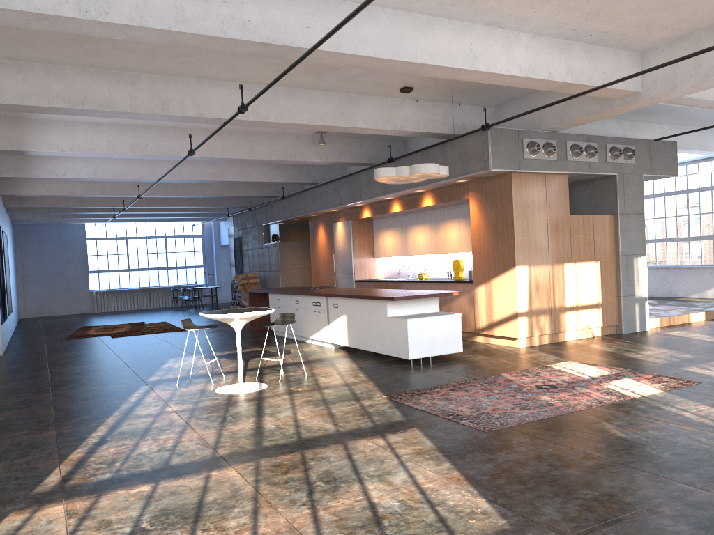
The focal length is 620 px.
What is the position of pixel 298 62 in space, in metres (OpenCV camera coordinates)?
(-0.78, -2.01, 5.67)

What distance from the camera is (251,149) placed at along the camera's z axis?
1141 cm

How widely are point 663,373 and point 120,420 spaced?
232 inches

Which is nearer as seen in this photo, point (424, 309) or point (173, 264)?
point (424, 309)

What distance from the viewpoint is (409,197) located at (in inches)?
473

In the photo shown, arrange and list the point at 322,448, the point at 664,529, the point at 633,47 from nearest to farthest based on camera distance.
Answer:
the point at 664,529
the point at 322,448
the point at 633,47

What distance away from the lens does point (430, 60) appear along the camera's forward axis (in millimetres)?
6401

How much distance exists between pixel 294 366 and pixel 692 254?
12783 millimetres

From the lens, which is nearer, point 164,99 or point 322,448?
point 322,448

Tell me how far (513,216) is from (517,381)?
3.26 m

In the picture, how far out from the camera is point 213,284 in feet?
88.5

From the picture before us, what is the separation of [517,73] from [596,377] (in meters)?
3.55

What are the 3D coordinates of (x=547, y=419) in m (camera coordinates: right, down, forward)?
(1.43, 1.21, 5.37)

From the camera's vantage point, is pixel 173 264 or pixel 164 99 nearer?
pixel 164 99

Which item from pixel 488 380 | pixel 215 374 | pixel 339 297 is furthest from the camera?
pixel 339 297

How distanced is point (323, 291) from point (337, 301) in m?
1.02

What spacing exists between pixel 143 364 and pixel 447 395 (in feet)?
18.5

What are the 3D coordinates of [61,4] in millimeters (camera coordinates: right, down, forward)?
(-2478, -2126, 4743)

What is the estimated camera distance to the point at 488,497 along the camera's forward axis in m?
3.71

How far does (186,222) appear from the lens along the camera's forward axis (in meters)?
26.5

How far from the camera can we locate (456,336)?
8701 millimetres

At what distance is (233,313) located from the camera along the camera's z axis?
23.1 feet

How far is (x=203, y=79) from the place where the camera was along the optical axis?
8118 millimetres
